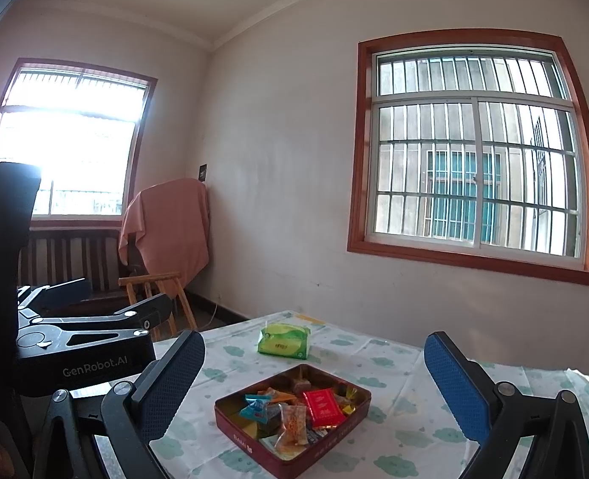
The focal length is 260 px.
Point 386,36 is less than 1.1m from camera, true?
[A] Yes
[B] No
B
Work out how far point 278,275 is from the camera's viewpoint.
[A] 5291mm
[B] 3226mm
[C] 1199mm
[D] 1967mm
D
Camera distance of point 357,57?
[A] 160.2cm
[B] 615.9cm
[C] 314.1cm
A
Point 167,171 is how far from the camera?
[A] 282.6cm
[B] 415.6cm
A
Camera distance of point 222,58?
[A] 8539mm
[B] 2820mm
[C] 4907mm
B
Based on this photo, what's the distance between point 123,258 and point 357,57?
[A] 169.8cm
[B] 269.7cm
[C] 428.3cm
B
